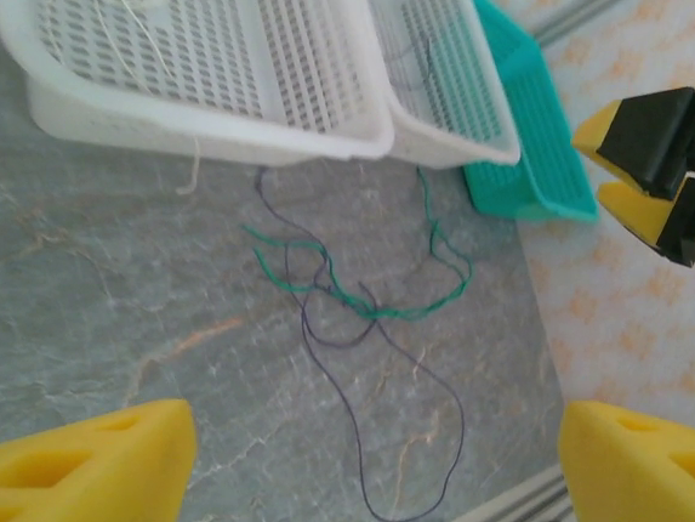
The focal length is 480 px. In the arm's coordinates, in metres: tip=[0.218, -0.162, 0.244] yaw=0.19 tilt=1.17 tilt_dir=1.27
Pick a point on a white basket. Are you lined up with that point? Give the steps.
White basket: at (267, 78)
Spot straight below the gripper: (31, 471)
Gap right in the image ≈ 0.090 m
Gap up in the image ≈ 0.333 m
Image right, in the arm's axes = (cos(yaw), sin(yaw)) = (cos(0.19), sin(0.19)) = (0.982, 0.189)
Image up, in the arm's axes = (-sin(yaw), cos(yaw)) = (-0.189, 0.982)
Move = gap right × image right + gap up × image up = 0.090 × (0.982, 0.189) + 0.333 × (-0.189, 0.982) = (0.025, 0.344) m
New position = tip + move = (0.218, -0.162) + (0.025, 0.344) = (0.243, 0.182) m
Distance to move = √(0.025² + 0.344²) = 0.345 m
Lined up (within 0.02 m)? 0.345 ≥ 0.02, so no
